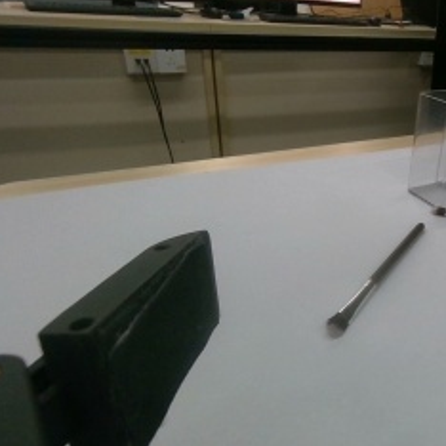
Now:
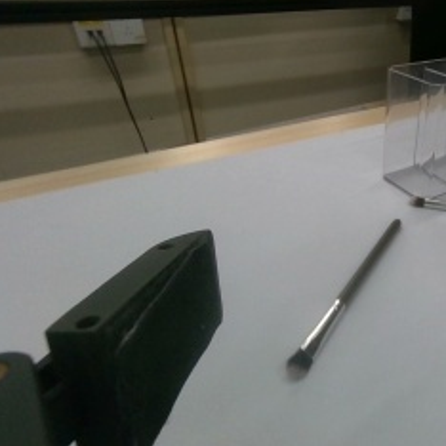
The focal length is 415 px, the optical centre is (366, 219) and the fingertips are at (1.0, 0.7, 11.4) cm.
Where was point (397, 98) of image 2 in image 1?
[424, 128]
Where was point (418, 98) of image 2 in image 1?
[443, 129]
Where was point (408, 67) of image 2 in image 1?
[437, 93]
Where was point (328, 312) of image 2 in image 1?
[362, 287]
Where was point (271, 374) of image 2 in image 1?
[312, 332]
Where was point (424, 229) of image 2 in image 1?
[444, 234]
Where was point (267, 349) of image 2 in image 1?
[305, 315]
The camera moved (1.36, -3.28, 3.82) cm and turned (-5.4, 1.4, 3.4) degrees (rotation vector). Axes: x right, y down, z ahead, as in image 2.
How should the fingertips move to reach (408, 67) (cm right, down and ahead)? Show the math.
Match in image 1: (437, 93)
Lens distortion: small
Without the rotation = (437, 93) rotated by (5.4, -1.4, -3.4) degrees = (420, 46)
Disparity in y = 46 - 67 = -21 px
Pixels from centre = 46 - 219 = -173 px
Depth = (focal length * move down - pixels from centre * move ahead) / disparity = (415 * (-3.28) - (-173) * 3.82) / (-21) = (-1361.2 - (-660.86)) / (-21) = -700.34 / (-21) = 33.3 cm
Right of the camera = (x - centre x) * depth / focal length = (408 - 366) * 33.3 / 415 = 3.4 cm
Down from the camera = (y - centre y) * depth / focal length = (67 - 219) * 33.3 / 415 = -12.2 cm
From the fingertips = (right, down, depth) - fingertips = (3.4, -12.2, 33.3) - (1.0, 0.7, 11.4) = (2.4, -12.9, 21.9) cm
Would the fingertips close on that exact spot? no
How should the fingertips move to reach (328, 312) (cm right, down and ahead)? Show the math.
Match in image 1: (362, 287)
Lens distortion: small
Without the rotation = (362, 287) rotated by (5.4, -1.4, -3.4) degrees = (355, 248)
Disparity in y = 248 - 312 = -64 px
Pixels from centre = 248 - 219 = 29 px
Depth = (focal length * move down - pixels from centre * move ahead) / disparity = (415 * (-3.28) - 29 * 3.82) / (-64) = (-1361.2 - 110.78) / (-64) = -1471.98 / (-64) = 23.0 cm
Right of the camera = (x - centre x) * depth / focal length = (328 - 366) * 23.0 / 415 = -2.1 cm
Down from the camera = (y - centre y) * depth / focal length = (312 - 219) * 23.0 / 415 = 5.2 cm
From the fingertips = (right, down, depth) - fingertips = (-2.1, 5.2, 23.0) - (1.0, 0.7, 11.4) = (-3.1, 4.5, 11.6) cm
Would the fingertips close on that exact spot? no
